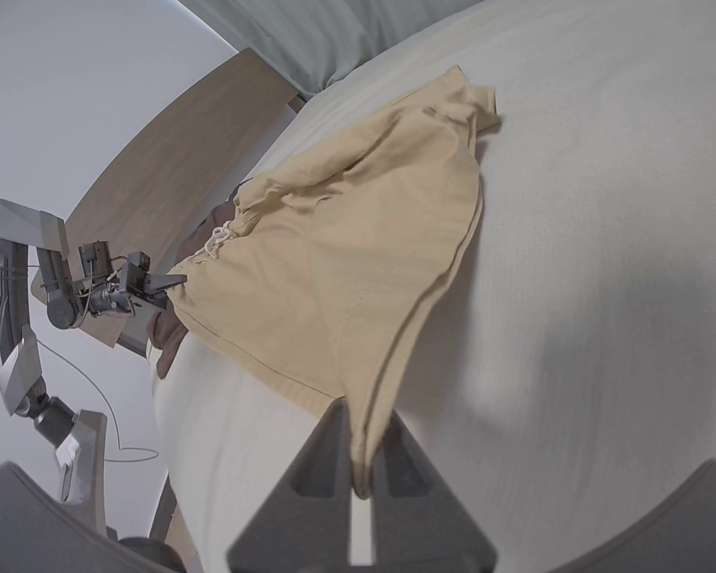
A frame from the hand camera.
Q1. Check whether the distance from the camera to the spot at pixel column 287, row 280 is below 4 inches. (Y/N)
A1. N

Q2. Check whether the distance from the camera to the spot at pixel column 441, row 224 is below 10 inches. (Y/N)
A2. Y

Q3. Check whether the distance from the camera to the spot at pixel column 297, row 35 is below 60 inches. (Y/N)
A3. Y

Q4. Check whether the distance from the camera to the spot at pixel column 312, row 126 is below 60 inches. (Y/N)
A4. Y

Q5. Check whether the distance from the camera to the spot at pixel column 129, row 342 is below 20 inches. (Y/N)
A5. N

